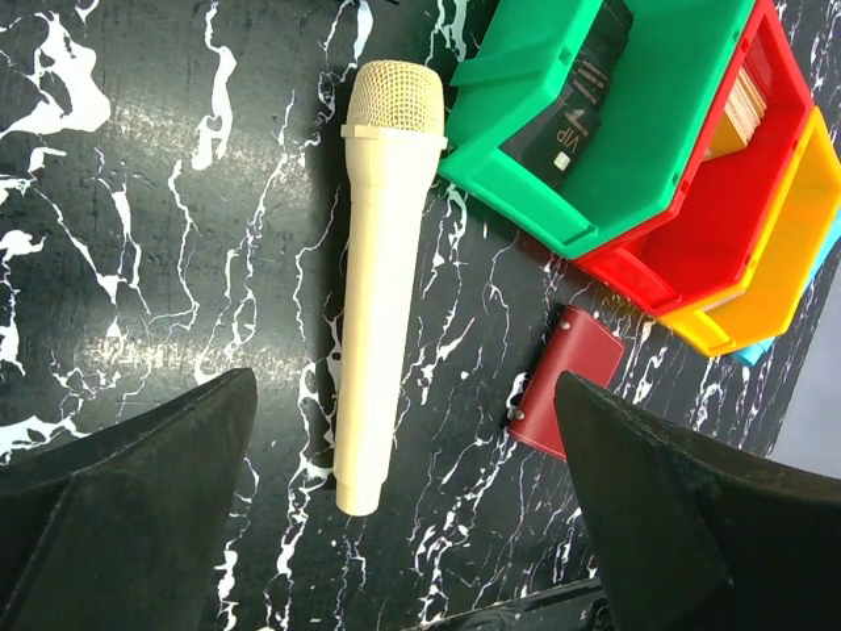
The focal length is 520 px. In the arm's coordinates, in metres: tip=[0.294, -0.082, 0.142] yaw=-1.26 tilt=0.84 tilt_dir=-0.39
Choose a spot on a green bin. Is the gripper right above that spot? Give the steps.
Green bin: at (534, 197)
Where the gripper would land: (253, 299)
Offset right in the image ≈ 0.142 m
Offset up in the image ≈ 0.047 m
Image right, in the arm's axes = (cos(yaw), sin(yaw)) = (cos(-1.26), sin(-1.26)) = (0.306, -0.952)
Image up, in the arm's axes = (-sin(yaw), cos(yaw)) = (0.952, 0.306)
Move = offset right × image right + offset up × image up = 0.142 × (0.306, -0.952) + 0.047 × (0.952, 0.306) = (0.088, -0.121) m
New position = tip + move = (0.294, -0.082) + (0.088, -0.121) = (0.382, -0.203) m
Length of the move = √(0.088² + (-0.121)²) = 0.150 m
Lined up (within 0.02 m)? 0.150 ≥ 0.02, so no
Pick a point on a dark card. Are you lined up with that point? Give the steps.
Dark card: at (577, 112)
Where the gripper would land: (253, 299)
Offset right in the image ≈ 0.198 m
Offset up in the image ≈ 0.096 m
Image right, in the arm's axes = (cos(yaw), sin(yaw)) = (cos(-1.26), sin(-1.26)) = (0.306, -0.952)
Image up, in the arm's axes = (-sin(yaw), cos(yaw)) = (0.952, 0.306)
Move = offset right × image right + offset up × image up = 0.198 × (0.306, -0.952) + 0.096 × (0.952, 0.306) = (0.152, -0.159) m
New position = tip + move = (0.294, -0.082) + (0.152, -0.159) = (0.446, -0.241) m
Length of the move = √(0.152² + (-0.159)²) = 0.220 m
Lined up (within 0.02 m)? 0.220 ≥ 0.02, so no
